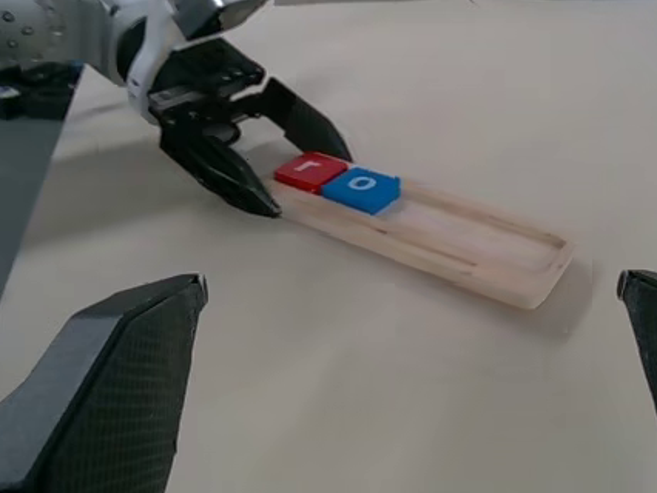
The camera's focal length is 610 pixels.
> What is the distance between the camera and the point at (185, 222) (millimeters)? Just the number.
324
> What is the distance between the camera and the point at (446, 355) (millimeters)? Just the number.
231
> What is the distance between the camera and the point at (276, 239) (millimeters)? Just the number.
305
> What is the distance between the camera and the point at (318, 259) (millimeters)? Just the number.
289
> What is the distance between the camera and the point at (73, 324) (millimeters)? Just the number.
79
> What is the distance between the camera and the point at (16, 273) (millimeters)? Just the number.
296
